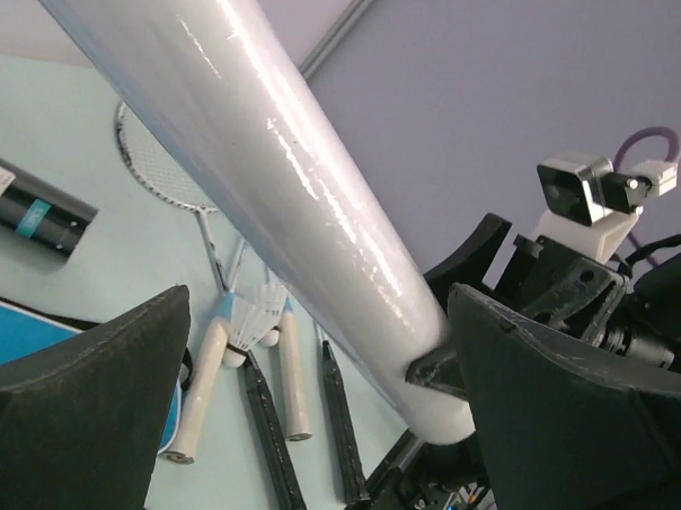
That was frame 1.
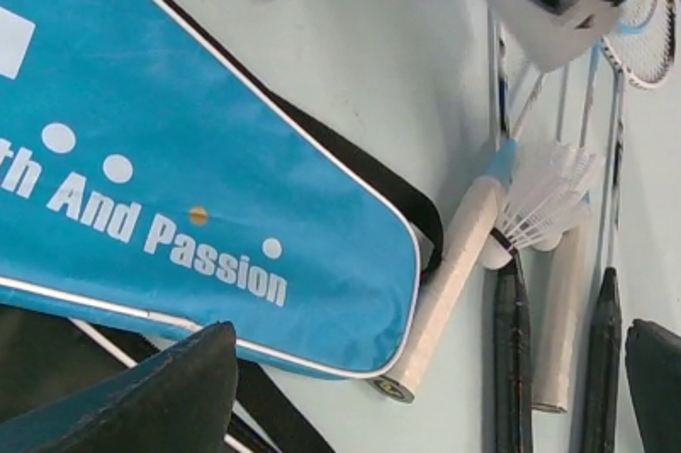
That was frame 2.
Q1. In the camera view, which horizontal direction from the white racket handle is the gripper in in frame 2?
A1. Left.

